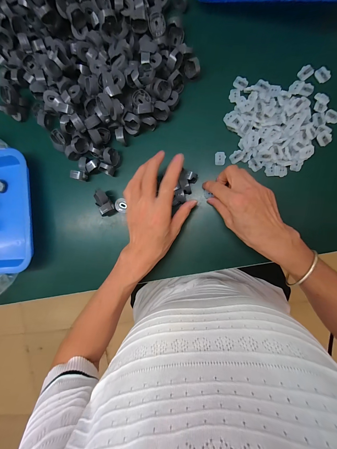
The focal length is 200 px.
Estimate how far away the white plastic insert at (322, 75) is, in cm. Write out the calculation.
Opposite edges: (316, 79), (329, 70)
Actual size ≈ 2.5 cm
Size in pixels = √((329 - 316)² + (79 - 70)²) = 16 px
Depth = focal length × actual size / size in pixels = 200 × 2.5 / 16 = 31.2 cm
